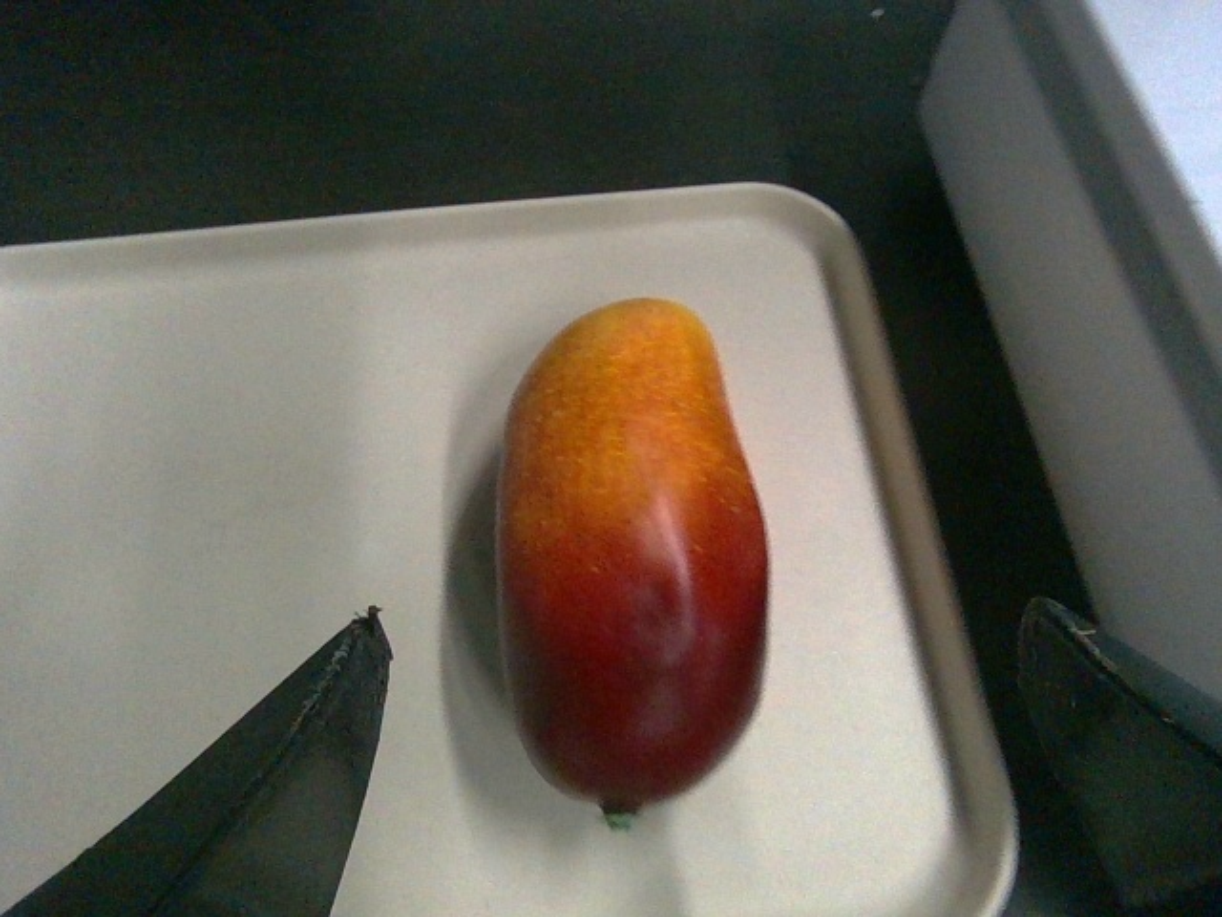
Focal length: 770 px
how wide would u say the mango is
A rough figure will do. That'd be about 5 cm.
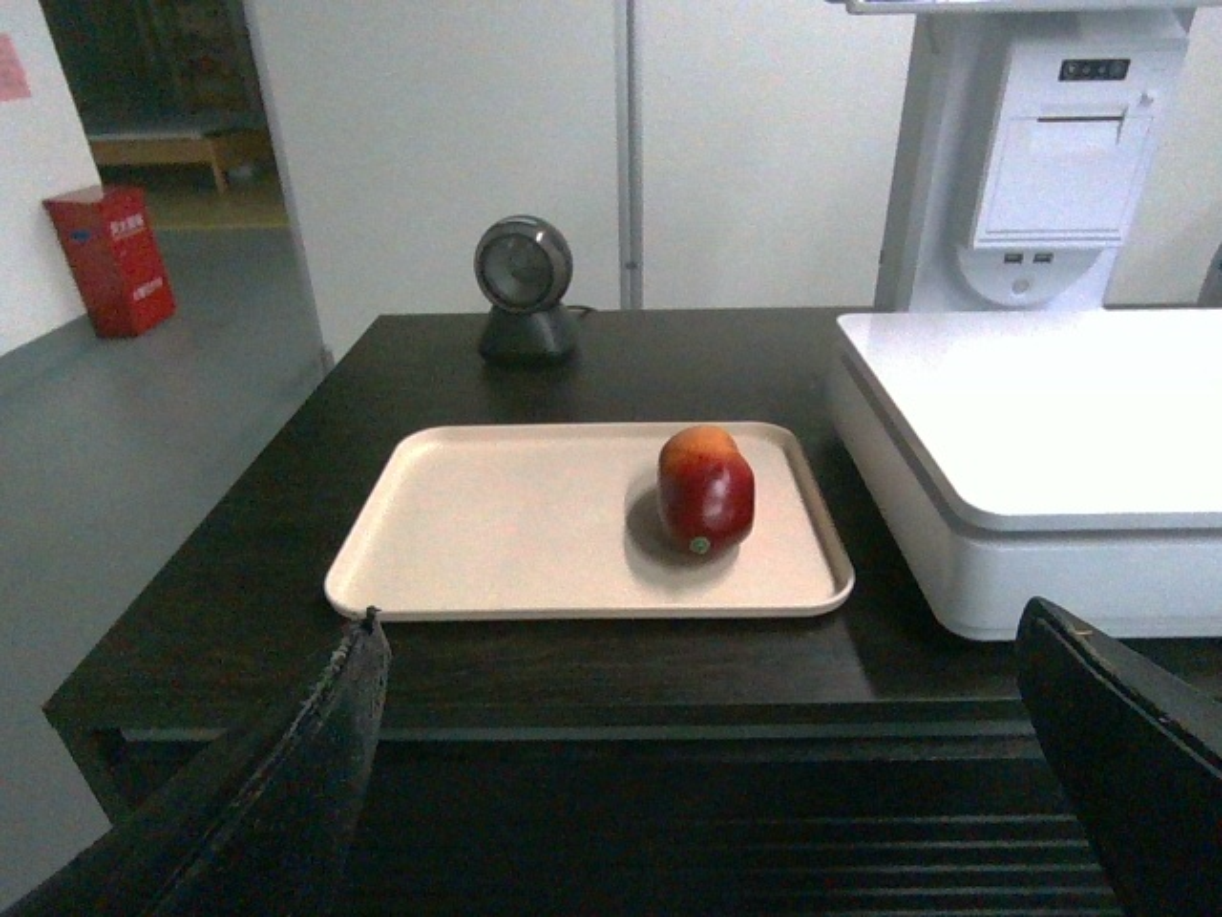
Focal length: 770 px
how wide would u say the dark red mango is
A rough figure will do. That'd be about 6 cm.
